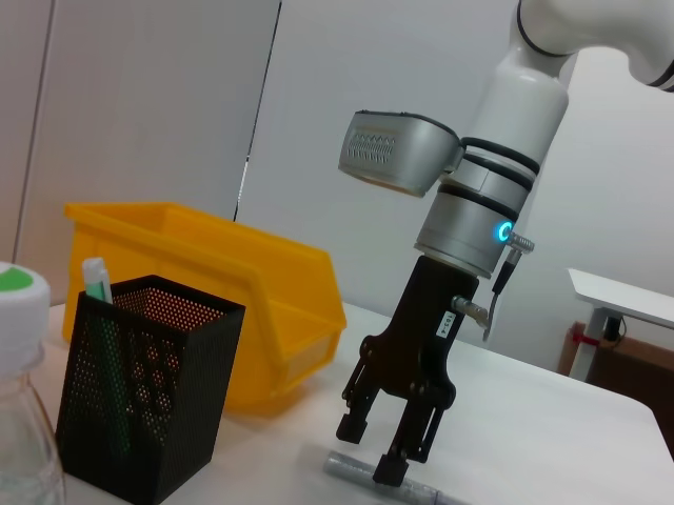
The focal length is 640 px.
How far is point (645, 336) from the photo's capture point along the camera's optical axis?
102.88 inches

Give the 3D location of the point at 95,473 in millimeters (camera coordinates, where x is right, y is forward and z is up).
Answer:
(-136, 376, -127)

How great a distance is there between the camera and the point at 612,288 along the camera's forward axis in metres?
2.116

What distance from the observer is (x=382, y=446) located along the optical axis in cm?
51.3

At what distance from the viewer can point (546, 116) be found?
41.3 centimetres

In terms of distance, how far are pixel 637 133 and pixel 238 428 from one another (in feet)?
7.614

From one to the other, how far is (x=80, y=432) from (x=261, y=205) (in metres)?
0.587

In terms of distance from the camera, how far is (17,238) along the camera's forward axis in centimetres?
58.5

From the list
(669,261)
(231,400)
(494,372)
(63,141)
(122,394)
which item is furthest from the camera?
(669,261)

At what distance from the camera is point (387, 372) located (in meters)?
0.431

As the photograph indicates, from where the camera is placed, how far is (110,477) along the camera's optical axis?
1.223ft

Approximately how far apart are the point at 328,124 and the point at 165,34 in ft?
0.877

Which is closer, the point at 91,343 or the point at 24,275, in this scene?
the point at 24,275

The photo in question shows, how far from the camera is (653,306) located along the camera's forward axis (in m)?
1.951

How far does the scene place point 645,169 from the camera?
2389mm

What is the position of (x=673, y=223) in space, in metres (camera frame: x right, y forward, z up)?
(1.260, 2.380, 0.117)

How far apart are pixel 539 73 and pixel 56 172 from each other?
0.436 meters

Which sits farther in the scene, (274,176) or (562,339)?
(562,339)

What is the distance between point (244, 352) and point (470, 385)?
30.9 centimetres

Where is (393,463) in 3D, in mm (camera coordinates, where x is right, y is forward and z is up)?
(42, 430, -139)

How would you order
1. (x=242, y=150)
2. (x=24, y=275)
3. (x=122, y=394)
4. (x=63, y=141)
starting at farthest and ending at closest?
1. (x=242, y=150)
2. (x=63, y=141)
3. (x=122, y=394)
4. (x=24, y=275)

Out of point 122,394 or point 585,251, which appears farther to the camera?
point 585,251

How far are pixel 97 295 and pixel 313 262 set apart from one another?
260mm
